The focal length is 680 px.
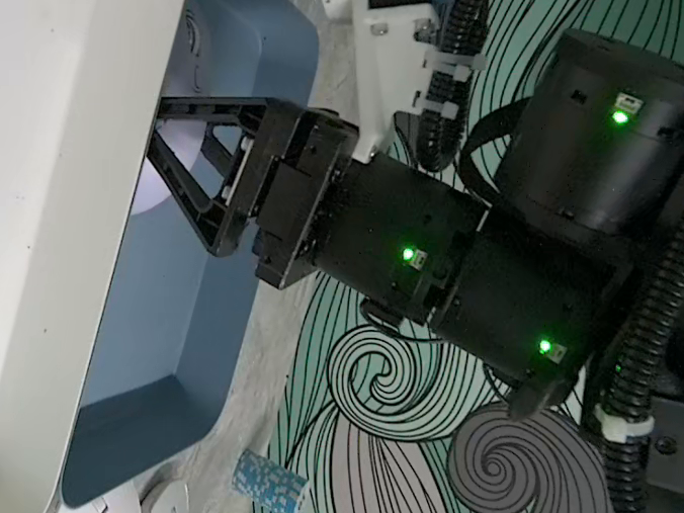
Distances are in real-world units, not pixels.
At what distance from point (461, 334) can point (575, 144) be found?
8.2 cm

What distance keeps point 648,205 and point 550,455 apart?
57.9 cm

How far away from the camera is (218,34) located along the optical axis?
0.394 meters

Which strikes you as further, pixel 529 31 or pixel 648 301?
pixel 529 31

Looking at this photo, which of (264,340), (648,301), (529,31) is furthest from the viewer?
(529,31)

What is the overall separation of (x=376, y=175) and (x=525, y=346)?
8.3cm

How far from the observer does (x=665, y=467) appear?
0.259 meters

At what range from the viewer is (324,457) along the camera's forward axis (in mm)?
833

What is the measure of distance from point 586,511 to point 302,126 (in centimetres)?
62.7

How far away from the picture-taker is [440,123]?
292 millimetres

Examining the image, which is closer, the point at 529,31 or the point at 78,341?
the point at 78,341

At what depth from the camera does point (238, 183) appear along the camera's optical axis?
0.276 m

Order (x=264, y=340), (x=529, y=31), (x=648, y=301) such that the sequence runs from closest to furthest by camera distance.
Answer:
1. (x=648, y=301)
2. (x=264, y=340)
3. (x=529, y=31)

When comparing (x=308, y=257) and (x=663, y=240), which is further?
(x=308, y=257)

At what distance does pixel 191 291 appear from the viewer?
1.535 ft

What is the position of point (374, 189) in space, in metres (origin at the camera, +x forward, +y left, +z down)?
(0.291, -0.011, -0.027)

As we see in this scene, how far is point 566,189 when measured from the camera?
0.820 ft

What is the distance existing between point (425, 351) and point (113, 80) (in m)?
0.575

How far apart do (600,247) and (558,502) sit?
1.922ft

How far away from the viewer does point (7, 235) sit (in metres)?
0.275

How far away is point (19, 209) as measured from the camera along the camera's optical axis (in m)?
0.277

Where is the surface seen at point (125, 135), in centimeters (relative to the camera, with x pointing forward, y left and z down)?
(28.5, 9.6, -5.0)

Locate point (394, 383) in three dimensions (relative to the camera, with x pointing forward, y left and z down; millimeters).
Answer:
(811, -49, 132)
